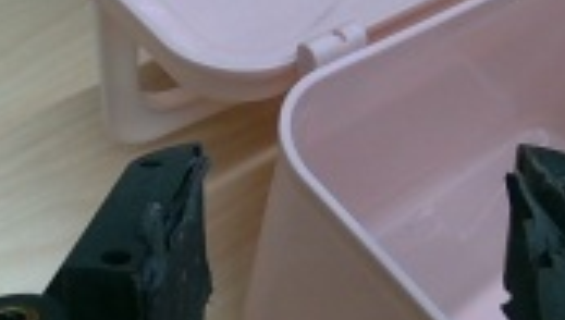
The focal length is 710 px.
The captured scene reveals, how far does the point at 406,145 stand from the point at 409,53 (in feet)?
0.210

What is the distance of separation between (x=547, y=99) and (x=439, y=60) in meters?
0.128

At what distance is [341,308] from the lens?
18.8cm

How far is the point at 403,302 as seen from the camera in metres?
0.161

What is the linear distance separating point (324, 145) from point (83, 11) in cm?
20.3

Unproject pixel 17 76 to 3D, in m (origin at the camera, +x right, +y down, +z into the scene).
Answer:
(-0.125, -0.039, 0.339)

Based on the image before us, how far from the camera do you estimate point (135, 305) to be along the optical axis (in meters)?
0.075

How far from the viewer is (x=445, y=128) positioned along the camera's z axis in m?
0.290

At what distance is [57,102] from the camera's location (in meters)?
0.334

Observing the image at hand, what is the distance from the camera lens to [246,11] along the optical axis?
0.840ft

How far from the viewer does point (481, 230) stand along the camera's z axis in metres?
0.327

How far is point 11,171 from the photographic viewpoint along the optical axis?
30.8cm

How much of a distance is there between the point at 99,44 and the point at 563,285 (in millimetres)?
208

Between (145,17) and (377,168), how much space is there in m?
0.107

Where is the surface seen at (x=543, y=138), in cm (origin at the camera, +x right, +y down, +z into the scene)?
(13.8, -1.1, 37.0)

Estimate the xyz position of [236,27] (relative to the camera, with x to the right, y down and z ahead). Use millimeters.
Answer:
(-16, -46, 248)

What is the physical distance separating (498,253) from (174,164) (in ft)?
0.827

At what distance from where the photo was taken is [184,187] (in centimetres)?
9.5
